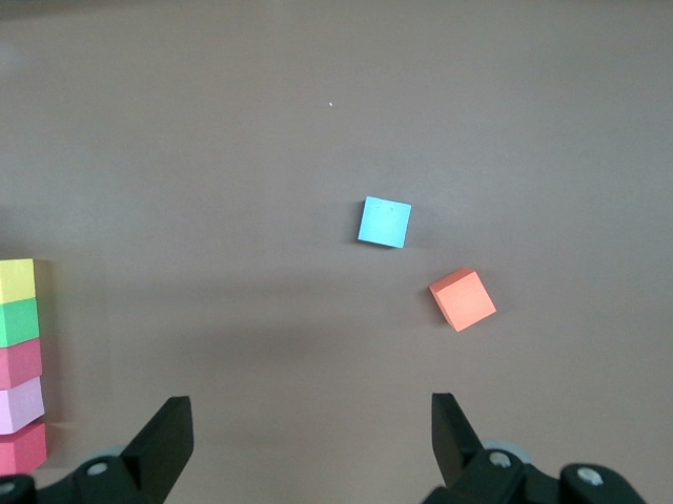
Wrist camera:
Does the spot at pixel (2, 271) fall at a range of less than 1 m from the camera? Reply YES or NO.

YES.

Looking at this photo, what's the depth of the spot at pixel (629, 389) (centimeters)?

60.7 cm.

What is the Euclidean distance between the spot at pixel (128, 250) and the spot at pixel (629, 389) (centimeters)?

78.4 cm.

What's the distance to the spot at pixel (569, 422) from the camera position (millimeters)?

612 mm.

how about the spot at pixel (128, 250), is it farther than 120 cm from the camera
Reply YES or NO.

NO.

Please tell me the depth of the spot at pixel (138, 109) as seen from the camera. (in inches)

23.7 in.

